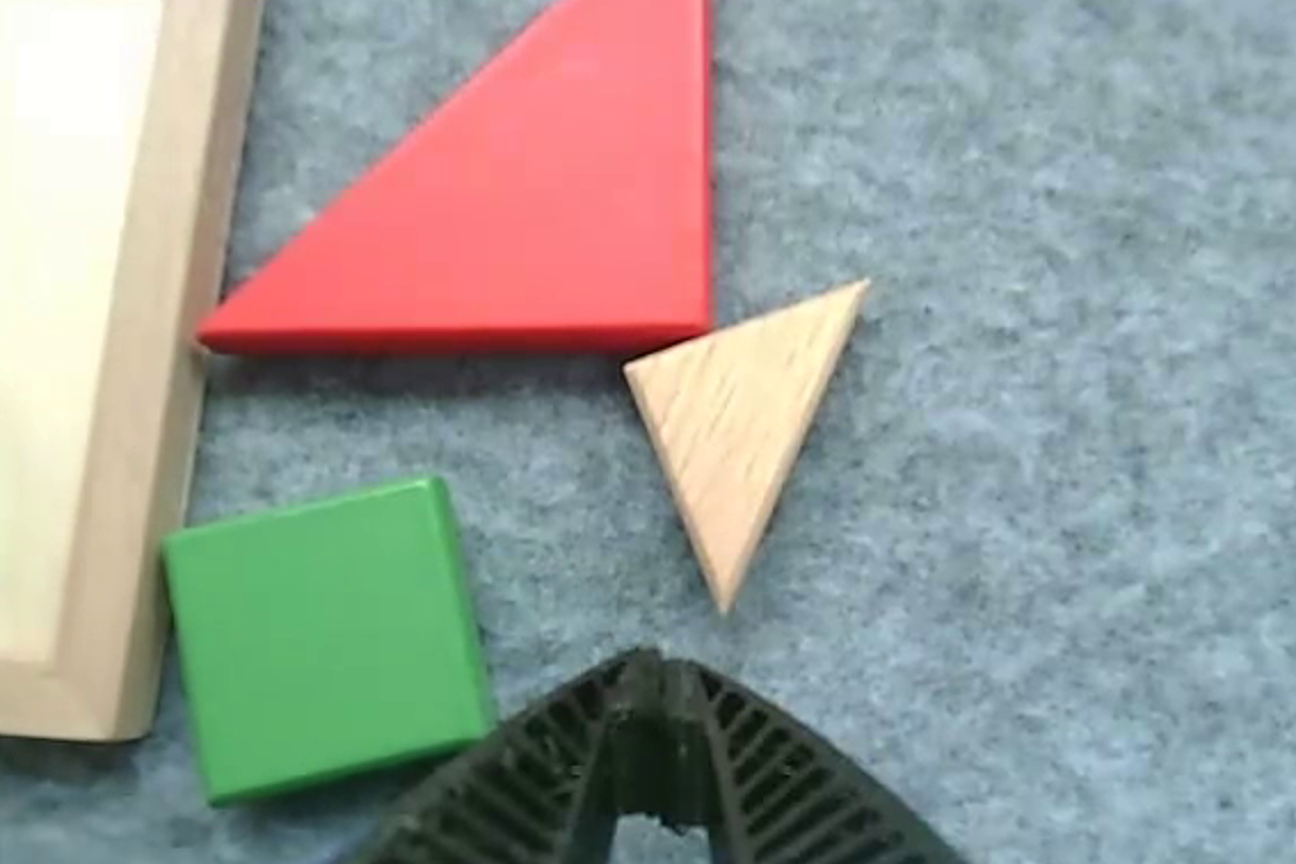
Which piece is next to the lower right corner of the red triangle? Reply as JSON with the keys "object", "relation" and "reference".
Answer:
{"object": "plain wooden triangle", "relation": "next to", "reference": "red triangle"}
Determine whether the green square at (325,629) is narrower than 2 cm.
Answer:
No.
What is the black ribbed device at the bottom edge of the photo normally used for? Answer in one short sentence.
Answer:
It is normally used for grasping and picking up objects.
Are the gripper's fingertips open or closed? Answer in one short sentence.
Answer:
The gripper is closed, with its fingertips together.
